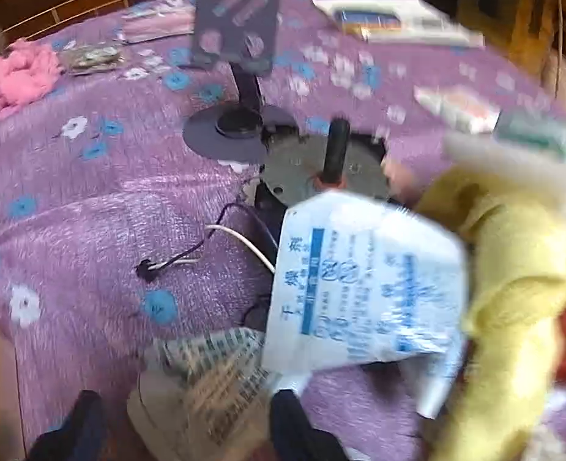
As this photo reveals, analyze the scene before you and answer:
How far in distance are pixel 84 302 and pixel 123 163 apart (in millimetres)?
109

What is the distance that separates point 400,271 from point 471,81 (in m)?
0.34

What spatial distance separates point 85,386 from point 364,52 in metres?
0.39

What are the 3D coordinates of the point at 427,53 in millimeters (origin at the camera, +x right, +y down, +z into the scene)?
(179, -209, 388)

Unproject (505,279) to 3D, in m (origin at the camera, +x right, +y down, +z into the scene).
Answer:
(0.075, 0.012, 0.110)

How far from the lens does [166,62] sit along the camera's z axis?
348 millimetres

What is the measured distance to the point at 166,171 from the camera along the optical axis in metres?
0.23

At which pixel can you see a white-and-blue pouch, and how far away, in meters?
(364, 298), 0.119 meters

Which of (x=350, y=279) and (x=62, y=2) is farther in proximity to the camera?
(x=62, y=2)

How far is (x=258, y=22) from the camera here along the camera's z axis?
20.8 cm

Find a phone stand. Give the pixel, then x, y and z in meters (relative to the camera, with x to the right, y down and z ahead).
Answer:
(236,53), at (-0.023, -0.112, 0.219)

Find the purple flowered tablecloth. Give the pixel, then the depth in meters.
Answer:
(83, 206), 0.188 meters

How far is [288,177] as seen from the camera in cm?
15.4

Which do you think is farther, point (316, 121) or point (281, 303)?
point (316, 121)

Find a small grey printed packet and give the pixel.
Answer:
(205, 414)

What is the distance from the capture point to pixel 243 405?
0.13 m

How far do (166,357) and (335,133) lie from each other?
0.351 ft

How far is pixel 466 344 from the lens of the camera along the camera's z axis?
11.7 centimetres

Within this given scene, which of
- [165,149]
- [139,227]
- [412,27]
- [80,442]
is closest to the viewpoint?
[80,442]

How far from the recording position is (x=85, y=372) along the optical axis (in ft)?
0.47

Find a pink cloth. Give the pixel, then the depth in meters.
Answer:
(22,77), 0.313 meters

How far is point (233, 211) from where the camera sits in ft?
0.68

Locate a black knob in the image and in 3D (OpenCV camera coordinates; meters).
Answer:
(328, 163), at (0.018, -0.025, 0.141)
